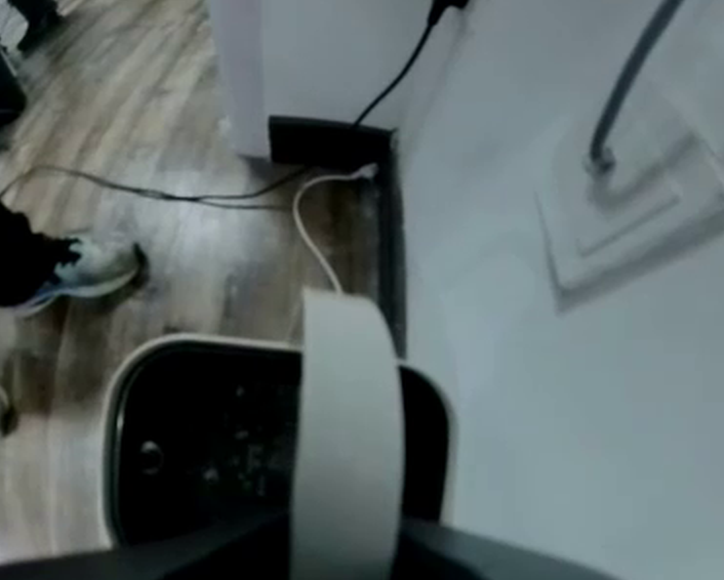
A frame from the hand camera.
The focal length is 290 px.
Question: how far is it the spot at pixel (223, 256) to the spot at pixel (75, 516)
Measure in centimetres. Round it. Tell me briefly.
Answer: The spot at pixel (223, 256) and the spot at pixel (75, 516) are 49 centimetres apart.

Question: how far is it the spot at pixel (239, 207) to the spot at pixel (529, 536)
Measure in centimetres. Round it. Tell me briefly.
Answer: The spot at pixel (239, 207) and the spot at pixel (529, 536) are 56 centimetres apart.

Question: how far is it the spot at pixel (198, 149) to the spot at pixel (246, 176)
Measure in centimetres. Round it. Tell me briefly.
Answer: The spot at pixel (198, 149) and the spot at pixel (246, 176) are 13 centimetres apart.

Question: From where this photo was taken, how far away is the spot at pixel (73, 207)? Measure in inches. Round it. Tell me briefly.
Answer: From the viewpoint of this photo, the spot at pixel (73, 207) is 17 inches away.

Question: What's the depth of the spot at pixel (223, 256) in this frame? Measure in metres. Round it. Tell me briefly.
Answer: Along the camera's viewing axis, the spot at pixel (223, 256) is 0.45 metres out.

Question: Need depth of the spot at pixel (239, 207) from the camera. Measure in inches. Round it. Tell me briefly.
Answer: Relative to the camera, the spot at pixel (239, 207) sits at a depth of 19 inches.

